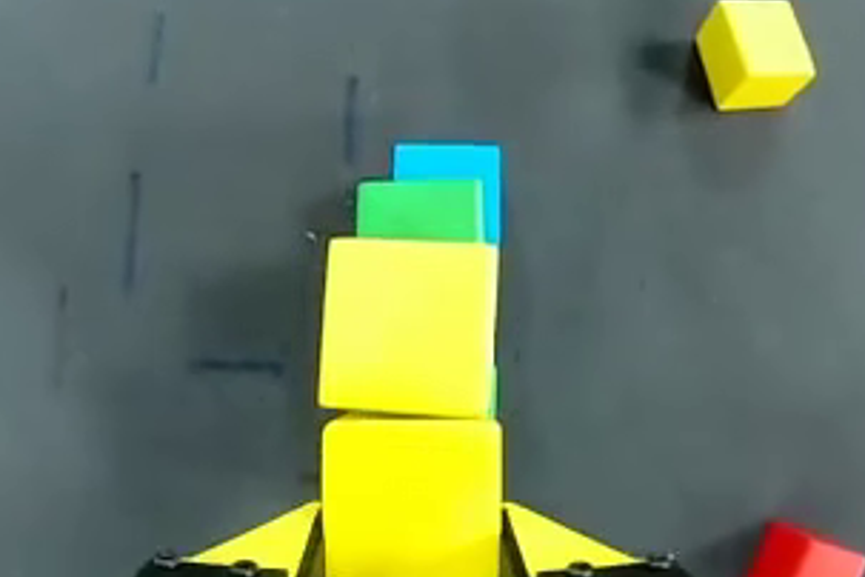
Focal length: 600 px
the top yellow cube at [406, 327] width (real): 3.0 cm.
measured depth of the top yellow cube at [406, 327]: 10.5 cm.
